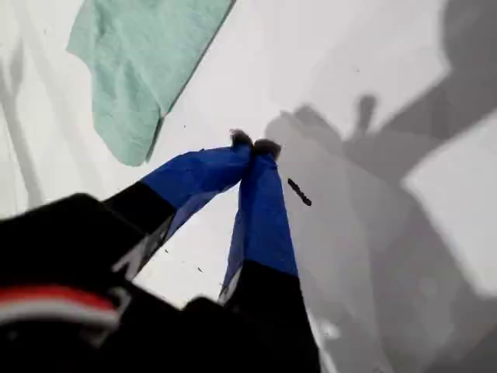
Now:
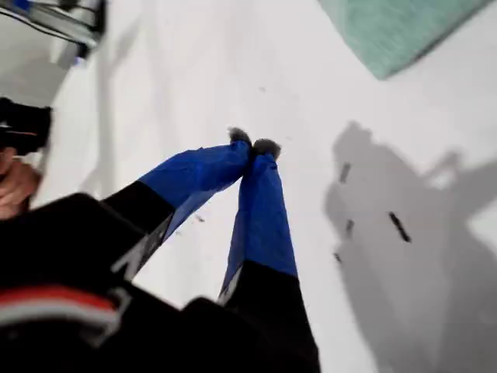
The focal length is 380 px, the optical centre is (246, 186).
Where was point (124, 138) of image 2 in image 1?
[38, 169]
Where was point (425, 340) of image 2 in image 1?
[345, 302]
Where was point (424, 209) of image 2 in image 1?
[316, 167]
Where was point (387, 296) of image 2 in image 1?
[304, 265]
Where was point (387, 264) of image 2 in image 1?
[296, 233]
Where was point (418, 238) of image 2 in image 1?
[317, 198]
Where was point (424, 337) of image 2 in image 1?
[344, 299]
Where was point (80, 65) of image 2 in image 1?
out of view
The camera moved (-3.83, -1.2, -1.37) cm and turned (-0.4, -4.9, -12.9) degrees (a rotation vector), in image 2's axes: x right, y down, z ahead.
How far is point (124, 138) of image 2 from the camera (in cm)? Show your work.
Same point in image 1: (38, 169)
Lens distortion: small
Corrected for the turn = (38, 169) rotated by (0.4, 4.9, 12.9) degrees = (87, 126)
Shift in x = 87 - 124 = -37 px
Pixels from centre = 87 - 246 = -159 px
Depth = (focal length · move right - pixels from centre · move ahead) / shift = (380 · (-3.83) - (-159) · (-1.37)) / (-37) = (-1455.4 - 217.83) / (-37) = -1673.23 / (-37) = 45.2 cm
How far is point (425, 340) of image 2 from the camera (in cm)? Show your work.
Same point in image 1: (345, 302)
Lens distortion: small
Corrected for the turn = (345, 302) rotated by (0.4, 4.9, 12.9) degrees = (351, 325)
Shift in x = 351 - 425 = -74 px
Pixels from centre = 351 - 246 = 105 px
Depth = (focal length · move right - pixels from centre · move ahead) / shift = (380 · (-3.83) - 105 · (-1.37)) / (-74) = (-1455.4 - (-143.85)) / (-74) = -1311.55 / (-74) = 17.7 cm
